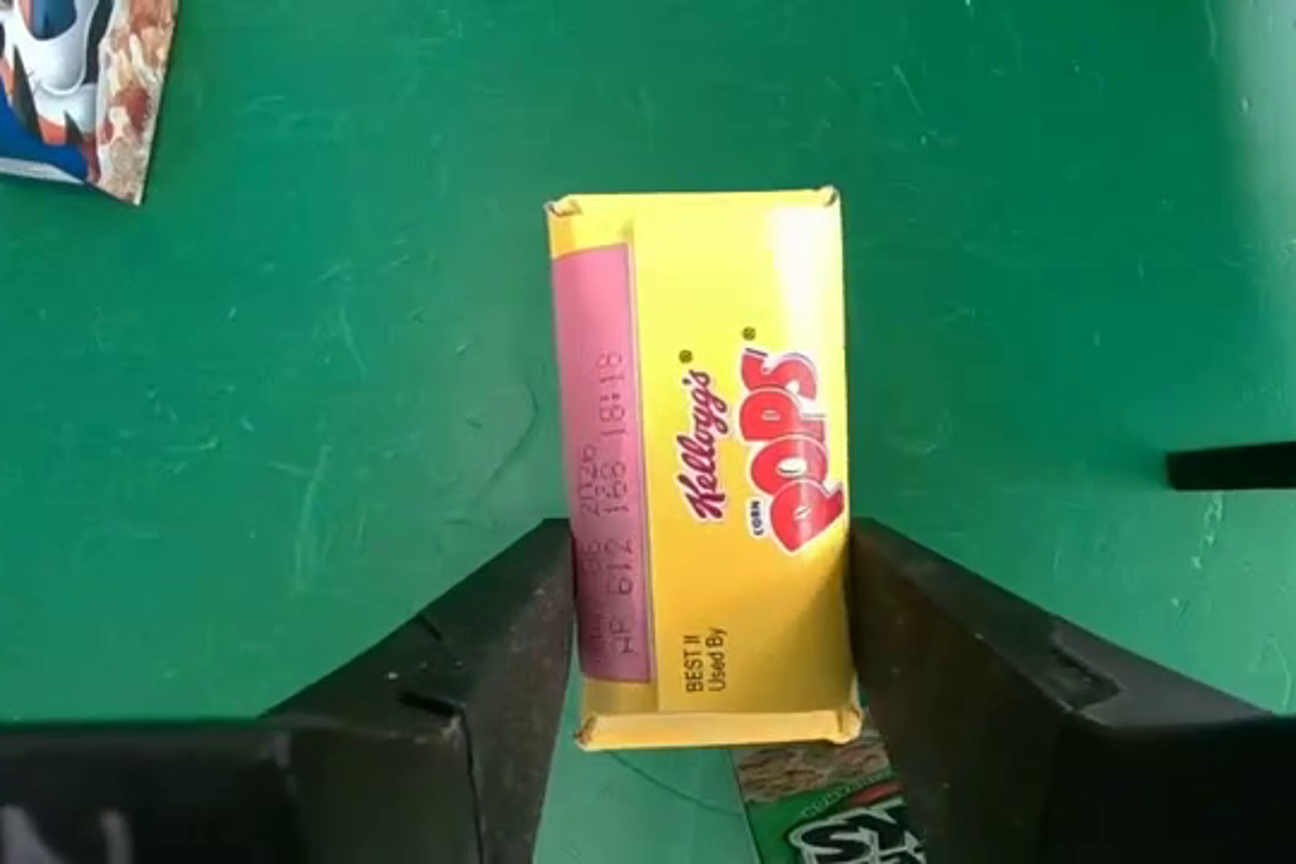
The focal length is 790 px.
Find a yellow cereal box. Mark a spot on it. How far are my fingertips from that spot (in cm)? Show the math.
Where the fingertips would meet: pixel (730, 562), depth ≈ 10.9 cm
Yellow cereal box: pixel (697, 279), depth ≈ 10.0 cm
Forward = object depth − fingertip depth = 10.0 − 10.9 = -0.9 cm
Right of the fingertips ≈ -0.5 cm
Down from the fingertips ≈ -3.7 cm
Distance = √(forward² + right² + down²) = √((-0.9)² + (-0.5)² + (-3.7)²) = 3.8 cm
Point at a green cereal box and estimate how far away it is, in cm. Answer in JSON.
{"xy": [826, 807], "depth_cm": 16.2}
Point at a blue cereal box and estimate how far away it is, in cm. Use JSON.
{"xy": [25, 75], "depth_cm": 18.6}
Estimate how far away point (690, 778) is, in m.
0.216
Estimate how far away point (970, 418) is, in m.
0.226
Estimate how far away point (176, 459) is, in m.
0.224
